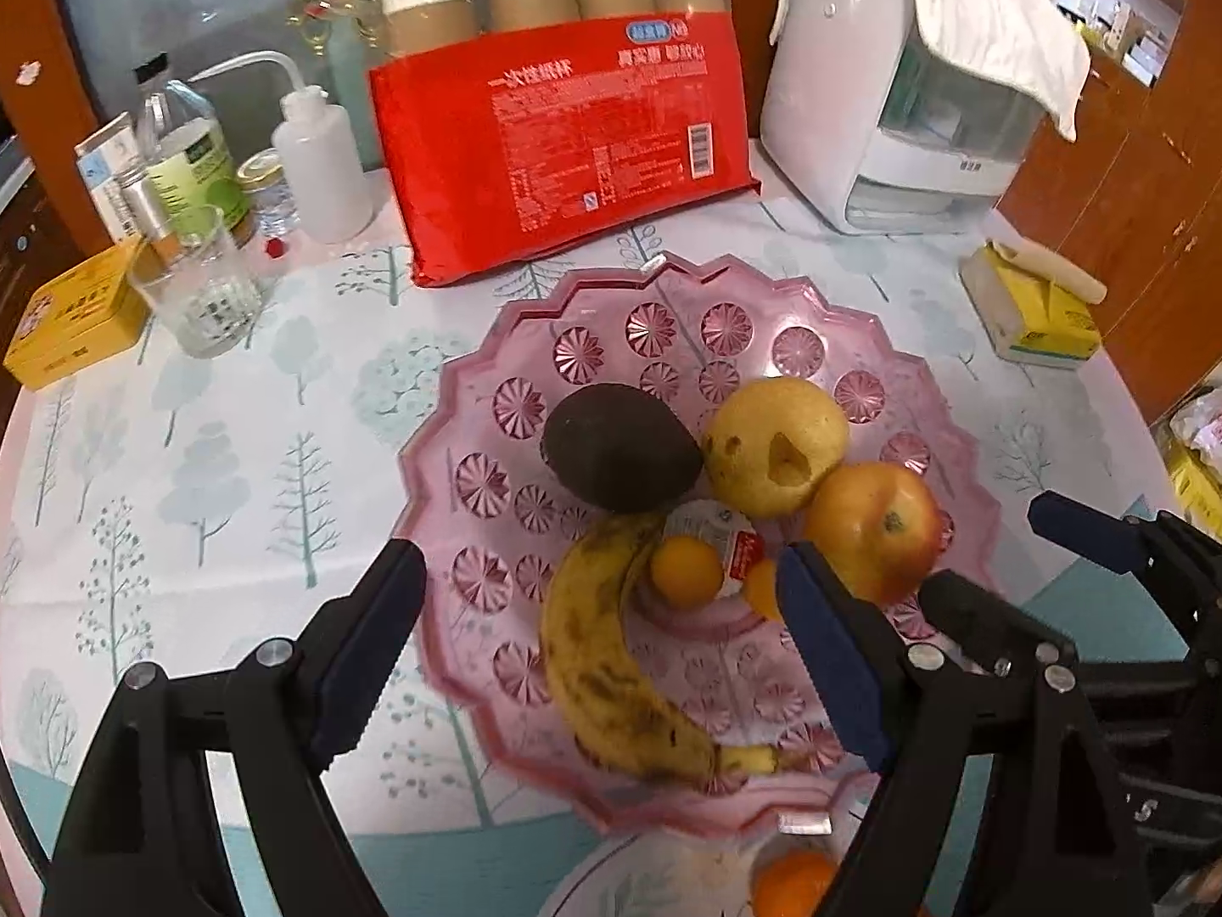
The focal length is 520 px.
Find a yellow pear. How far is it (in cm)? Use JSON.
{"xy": [771, 442], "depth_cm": 22.9}
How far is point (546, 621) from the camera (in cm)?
18.7
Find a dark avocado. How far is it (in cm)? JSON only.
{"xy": [619, 447], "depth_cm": 22.2}
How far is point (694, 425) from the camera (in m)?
0.288
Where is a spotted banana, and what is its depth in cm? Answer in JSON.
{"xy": [606, 667], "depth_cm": 16.9}
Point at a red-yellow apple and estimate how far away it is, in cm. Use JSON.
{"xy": [873, 527], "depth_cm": 18.9}
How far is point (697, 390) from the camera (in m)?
0.289
